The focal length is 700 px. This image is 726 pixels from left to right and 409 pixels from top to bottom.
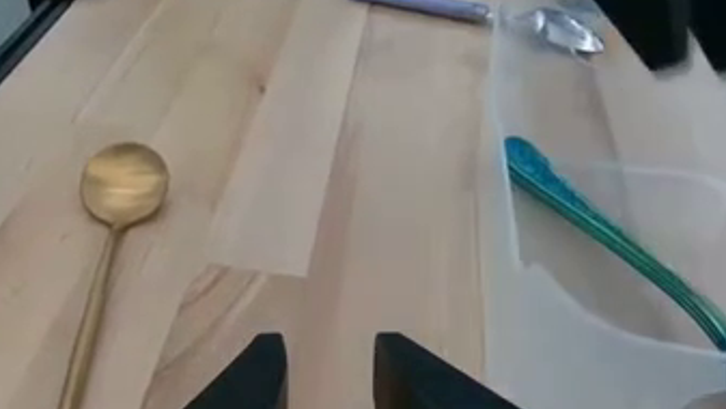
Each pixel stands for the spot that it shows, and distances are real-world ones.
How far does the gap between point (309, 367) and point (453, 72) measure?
22.3cm

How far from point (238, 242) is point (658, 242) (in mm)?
183

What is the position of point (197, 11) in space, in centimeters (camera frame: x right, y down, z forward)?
(-10.9, -12.5, 45.3)

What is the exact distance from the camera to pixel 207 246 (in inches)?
11.61

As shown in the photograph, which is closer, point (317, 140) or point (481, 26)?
point (317, 140)

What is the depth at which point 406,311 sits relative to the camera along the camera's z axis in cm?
27.8

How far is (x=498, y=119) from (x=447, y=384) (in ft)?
1.012

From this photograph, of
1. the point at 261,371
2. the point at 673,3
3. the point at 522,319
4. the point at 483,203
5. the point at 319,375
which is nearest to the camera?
the point at 261,371

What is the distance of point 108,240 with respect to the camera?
29.1 centimetres

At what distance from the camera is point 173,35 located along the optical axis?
429mm

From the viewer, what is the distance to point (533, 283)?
29.6cm

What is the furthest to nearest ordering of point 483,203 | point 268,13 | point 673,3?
point 268,13
point 483,203
point 673,3

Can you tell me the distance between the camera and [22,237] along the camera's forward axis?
0.289 meters

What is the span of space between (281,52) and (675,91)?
22.5 centimetres

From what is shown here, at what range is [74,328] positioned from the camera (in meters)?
0.255

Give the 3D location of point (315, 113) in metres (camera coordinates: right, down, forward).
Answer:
(-0.026, -0.049, 0.377)

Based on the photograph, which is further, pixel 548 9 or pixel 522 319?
pixel 548 9

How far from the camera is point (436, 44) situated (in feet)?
1.450

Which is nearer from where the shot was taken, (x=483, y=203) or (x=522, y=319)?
(x=522, y=319)

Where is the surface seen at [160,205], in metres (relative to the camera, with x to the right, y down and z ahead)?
(-0.091, 0.000, 0.307)

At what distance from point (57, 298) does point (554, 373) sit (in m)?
0.193

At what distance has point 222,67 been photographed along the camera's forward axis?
1.328 ft

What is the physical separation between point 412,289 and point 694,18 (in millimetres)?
135
